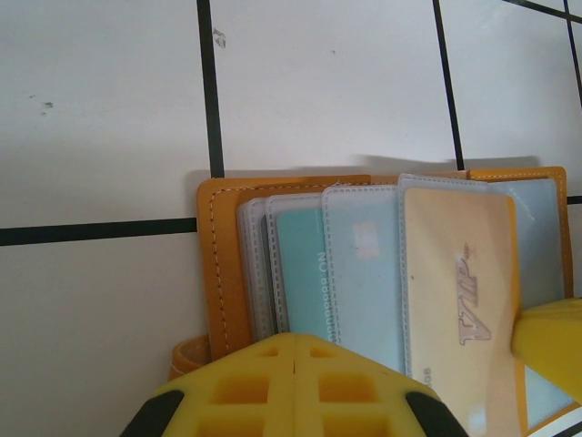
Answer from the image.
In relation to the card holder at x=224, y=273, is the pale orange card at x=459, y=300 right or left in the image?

Right.

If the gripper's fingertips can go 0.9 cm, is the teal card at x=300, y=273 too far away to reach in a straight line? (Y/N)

Y.

